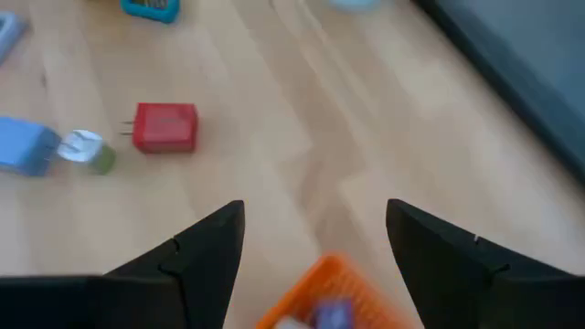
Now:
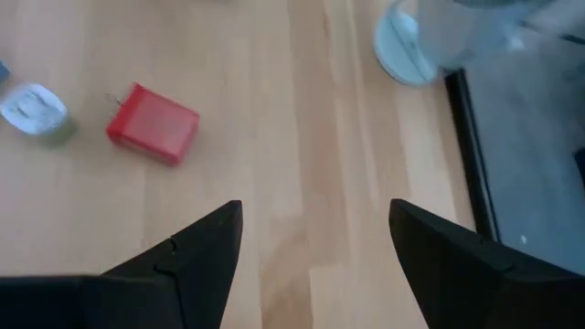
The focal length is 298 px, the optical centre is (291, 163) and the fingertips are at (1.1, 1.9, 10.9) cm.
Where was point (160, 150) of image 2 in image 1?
[174, 141]
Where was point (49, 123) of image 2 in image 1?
[94, 150]
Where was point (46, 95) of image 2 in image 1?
[85, 133]
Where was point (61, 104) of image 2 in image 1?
[97, 136]
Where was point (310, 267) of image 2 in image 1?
[338, 182]
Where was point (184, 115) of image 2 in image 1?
[182, 109]
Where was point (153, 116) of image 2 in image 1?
[159, 120]
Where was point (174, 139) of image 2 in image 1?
[181, 129]
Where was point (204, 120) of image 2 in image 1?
[200, 107]
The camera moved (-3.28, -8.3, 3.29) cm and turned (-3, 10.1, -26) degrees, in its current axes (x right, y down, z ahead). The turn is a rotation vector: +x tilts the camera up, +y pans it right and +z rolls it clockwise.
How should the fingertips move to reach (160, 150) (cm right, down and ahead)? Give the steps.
Match in image 1: (174, 141)
Lens distortion: small
Without the rotation = (174, 141) rotated by (3, -10.1, 26) degrees = (137, 57)
Shift in y = 57 − 150 = -93 px
Pixels from centre = 57 − 163 = -106 px
Depth = (focal length × move down − pixels from centre × move ahead) / shift = (298 × (-8.3) − (-106) × 3.29) / (-93) = (-2473.4 − (-348.74)) / (-93) = -2124.66 / (-93) = 22.8 cm
Right of the camera = (x − centre x) × depth / focal length = (160 − 291) × 22.8 / 298 = -10.0 cm
Down from the camera = (y − centre y) × depth / focal length = (150 − 163) × 22.8 / 298 = -1.0 cm
Offset = (right, down, depth) − fingertips = (-10.0, -1.0, 22.8) − (1.1, 1.9, 10.9) = (-11.1, -2.9, 11.9) cm
Would the fingertips close on that exact spot? no
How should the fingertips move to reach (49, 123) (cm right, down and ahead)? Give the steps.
Match in image 1: (94, 150)
Lens distortion: small
Without the rotation = (94, 150) rotated by (3, -10.1, 26) degrees = (42, 20)
Shift in y = 20 − 123 = -103 px
Pixels from centre = 20 − 163 = -143 px
Depth = (focal length × move down − pixels from centre × move ahead) / shift = (298 × (-8.3) − (-143) × 3.29) / (-103) = (-2473.4 − (-470.47)) / (-103) = -2002.93 / (-103) = 19.4 cm
Right of the camera = (x − centre x) × depth / focal length = (49 − 291) × 19.4 / 298 = -15.8 cm
Down from the camera = (y − centre y) × depth / focal length = (123 − 163) × 19.4 / 298 = -2.6 cm
Offset = (right, down, depth) − fingertips = (-15.8, -2.6, 19.4) − (1.1, 1.9, 10.9) = (-16.9, -4.5, 8.5) cm
Would the fingertips close on that exact spot? no
